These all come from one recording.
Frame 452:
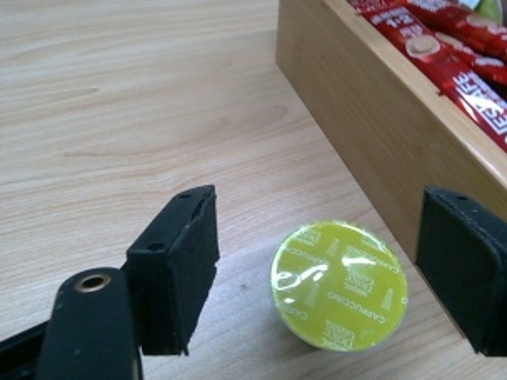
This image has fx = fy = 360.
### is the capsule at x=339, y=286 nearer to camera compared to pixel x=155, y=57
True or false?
True.

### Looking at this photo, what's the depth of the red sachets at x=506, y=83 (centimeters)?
About 14.6 cm.

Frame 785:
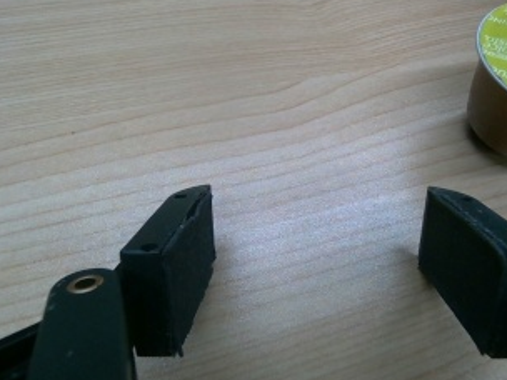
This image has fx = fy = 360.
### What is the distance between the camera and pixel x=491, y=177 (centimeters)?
About 11.6 cm.

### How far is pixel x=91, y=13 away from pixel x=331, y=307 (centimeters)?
About 16.7 cm.

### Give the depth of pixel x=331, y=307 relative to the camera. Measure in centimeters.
About 9.9 cm.

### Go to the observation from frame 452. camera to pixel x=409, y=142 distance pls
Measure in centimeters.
About 15.6 cm.

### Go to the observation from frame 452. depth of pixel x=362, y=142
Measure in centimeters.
About 19.4 cm.

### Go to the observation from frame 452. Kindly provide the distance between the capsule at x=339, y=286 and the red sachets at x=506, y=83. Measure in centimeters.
About 11.2 cm.

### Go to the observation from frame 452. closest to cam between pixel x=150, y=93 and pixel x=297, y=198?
Pixel x=297, y=198.

